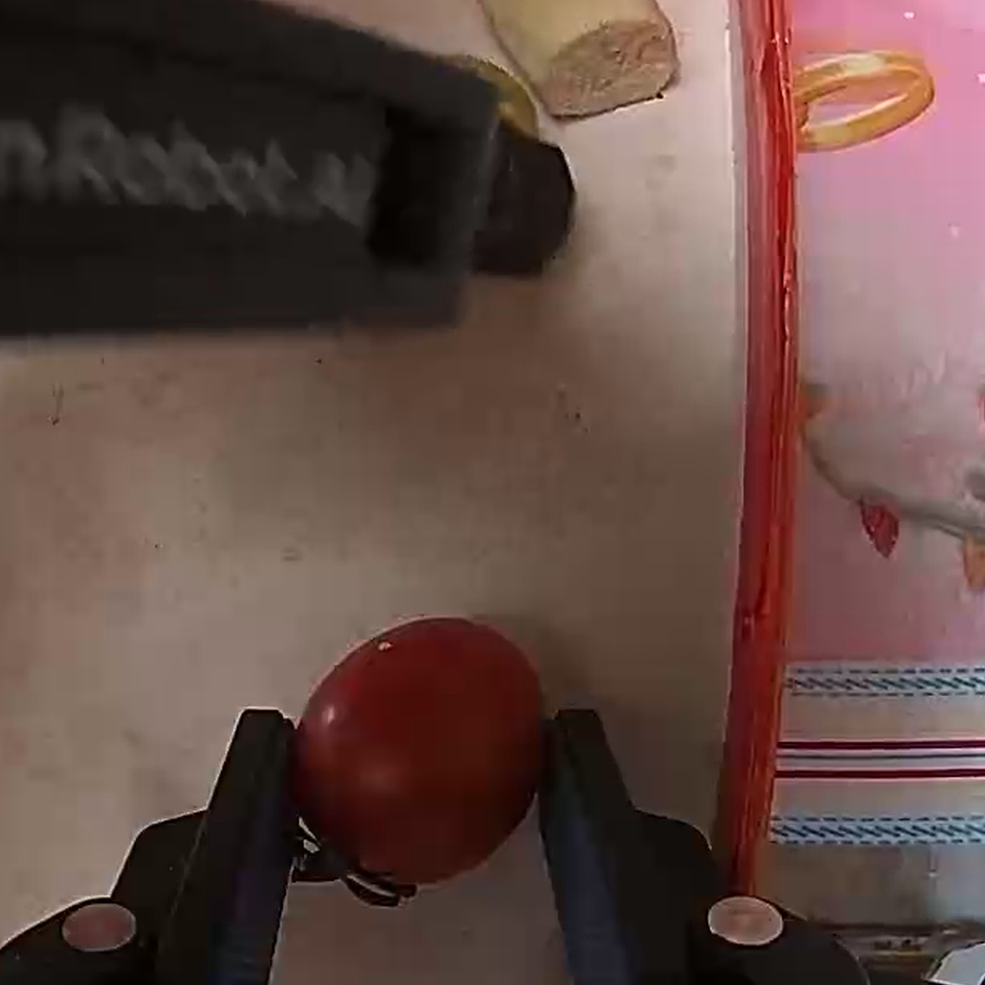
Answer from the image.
From this vantage point, how far off is the tomato at (426,731)? Use cm.
10.8 cm.

How wide is the tomato at (426,731), for grasping purposes? Use cm.
3.2 cm.

